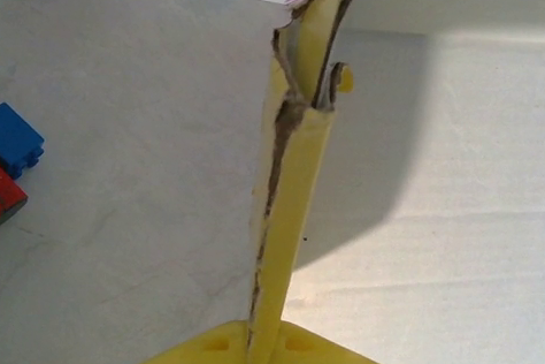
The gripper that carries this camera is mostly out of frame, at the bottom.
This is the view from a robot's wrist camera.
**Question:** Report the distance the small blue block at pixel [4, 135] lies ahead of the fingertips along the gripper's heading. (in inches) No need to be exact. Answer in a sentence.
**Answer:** Measured along the approach axis, the fingertips are short of the small blue block at pixel [4, 135] by 9 in.

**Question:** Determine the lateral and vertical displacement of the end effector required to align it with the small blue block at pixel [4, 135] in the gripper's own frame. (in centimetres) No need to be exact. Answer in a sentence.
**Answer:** To line the gripper up with the small blue block at pixel [4, 135] in its own frame, it should move 17 cm to the left and 4 cm down.

